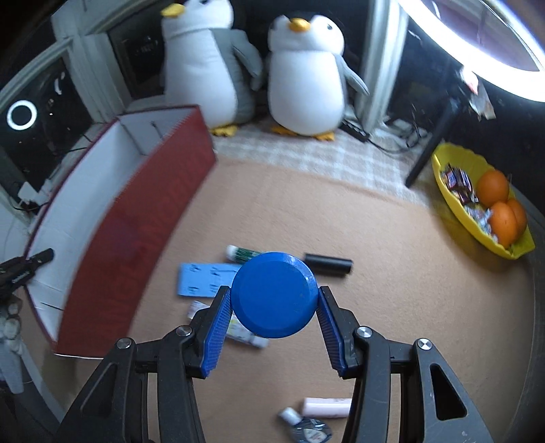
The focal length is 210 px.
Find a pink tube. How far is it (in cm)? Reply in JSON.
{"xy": [327, 407], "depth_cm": 13.7}
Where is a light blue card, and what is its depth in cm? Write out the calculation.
Pixel: (200, 279)
Edge pixels: (209, 263), (209, 298)
Apparent span = 298 - 263 = 35 px
Actual span ≈ 3.7 cm
Distance = focal length · actual span / apparent span = 210 · 3.7 / 35 = 22.2 cm
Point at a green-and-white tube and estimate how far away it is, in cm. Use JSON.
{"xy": [242, 254], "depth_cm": 21.3}
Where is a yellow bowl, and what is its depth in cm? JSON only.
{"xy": [442, 163], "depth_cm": 25.4}
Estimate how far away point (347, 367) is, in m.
0.062
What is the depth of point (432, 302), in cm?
18.9
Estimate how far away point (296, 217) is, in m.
0.247
